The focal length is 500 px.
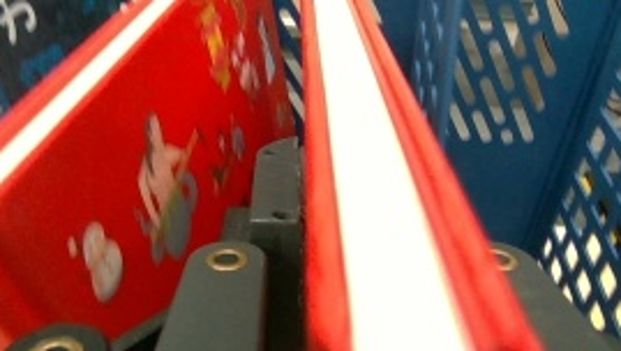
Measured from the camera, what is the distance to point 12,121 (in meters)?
0.07

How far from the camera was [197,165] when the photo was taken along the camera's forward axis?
12.6 centimetres

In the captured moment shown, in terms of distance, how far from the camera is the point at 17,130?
6.5 centimetres

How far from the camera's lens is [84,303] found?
0.07 meters

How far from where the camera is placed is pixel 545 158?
0.873 feet

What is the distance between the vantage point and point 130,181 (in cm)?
8.3

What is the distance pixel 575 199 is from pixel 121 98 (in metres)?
0.23

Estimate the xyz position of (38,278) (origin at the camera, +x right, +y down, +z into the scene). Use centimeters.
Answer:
(-3.4, 1.3, 6.1)

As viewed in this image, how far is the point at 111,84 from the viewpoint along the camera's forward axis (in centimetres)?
7.9

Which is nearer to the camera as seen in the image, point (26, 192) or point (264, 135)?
point (26, 192)

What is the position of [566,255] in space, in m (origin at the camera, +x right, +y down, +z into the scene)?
(0.128, 0.039, 0.258)

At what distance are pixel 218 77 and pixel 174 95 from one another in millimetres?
33

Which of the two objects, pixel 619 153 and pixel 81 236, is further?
pixel 619 153

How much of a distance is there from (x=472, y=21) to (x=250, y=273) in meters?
0.20

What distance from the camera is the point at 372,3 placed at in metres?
0.23

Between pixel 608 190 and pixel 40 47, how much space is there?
235mm

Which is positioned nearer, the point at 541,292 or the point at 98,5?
the point at 541,292

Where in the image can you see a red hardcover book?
[400, 252]
